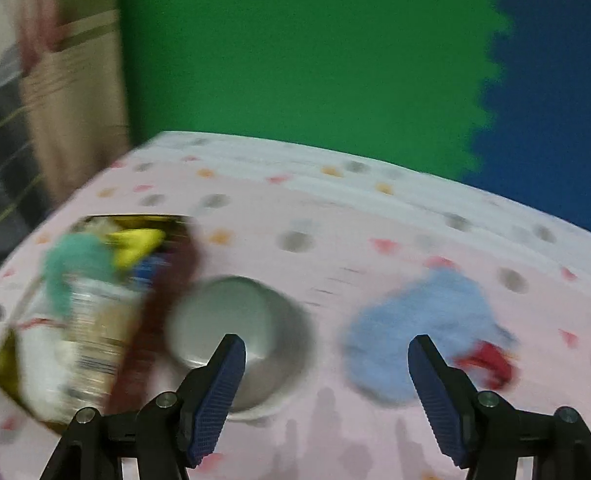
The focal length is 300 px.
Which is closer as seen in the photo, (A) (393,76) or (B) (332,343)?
(B) (332,343)

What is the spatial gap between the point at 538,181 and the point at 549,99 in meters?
0.128

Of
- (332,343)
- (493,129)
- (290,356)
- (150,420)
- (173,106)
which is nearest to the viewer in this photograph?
(150,420)

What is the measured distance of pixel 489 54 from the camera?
27.8 centimetres

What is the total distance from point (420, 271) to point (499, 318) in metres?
0.095

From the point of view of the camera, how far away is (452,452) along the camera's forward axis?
0.057m

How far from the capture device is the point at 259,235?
0.335 m

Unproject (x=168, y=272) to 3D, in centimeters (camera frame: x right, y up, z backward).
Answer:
(-11.2, -2.6, -24.6)

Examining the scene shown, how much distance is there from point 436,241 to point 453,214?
65mm

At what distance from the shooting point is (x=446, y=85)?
1.118 feet

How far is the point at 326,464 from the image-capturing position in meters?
0.160

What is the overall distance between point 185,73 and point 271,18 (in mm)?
243

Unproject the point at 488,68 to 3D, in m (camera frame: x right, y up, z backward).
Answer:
(0.247, 0.237, -0.291)

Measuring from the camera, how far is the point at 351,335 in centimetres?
20.6

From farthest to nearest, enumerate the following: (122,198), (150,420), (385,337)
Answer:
(122,198) → (385,337) → (150,420)

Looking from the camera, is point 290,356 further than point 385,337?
Yes

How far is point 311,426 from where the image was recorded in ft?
0.597

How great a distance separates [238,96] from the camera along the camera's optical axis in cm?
51.8

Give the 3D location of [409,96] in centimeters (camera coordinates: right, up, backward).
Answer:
(15.8, 21.2, -37.8)

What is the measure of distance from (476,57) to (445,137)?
0.134 m

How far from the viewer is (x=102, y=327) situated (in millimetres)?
182

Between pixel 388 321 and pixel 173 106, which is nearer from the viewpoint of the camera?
pixel 388 321

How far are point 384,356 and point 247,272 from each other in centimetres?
16.2
